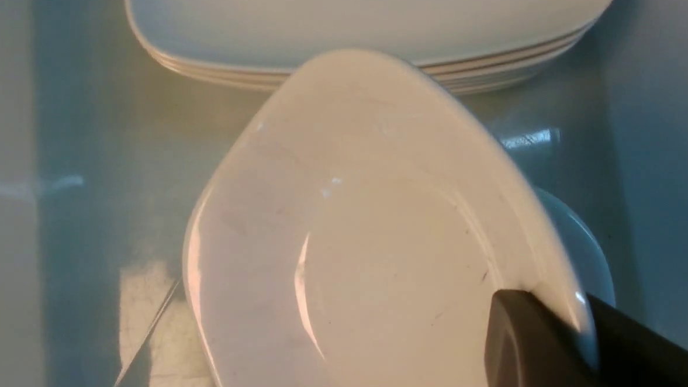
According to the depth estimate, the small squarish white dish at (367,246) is 15.7 cm from the camera.
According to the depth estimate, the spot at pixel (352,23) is 24.4 cm from the camera.
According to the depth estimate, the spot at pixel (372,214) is 15.5 cm from the camera.
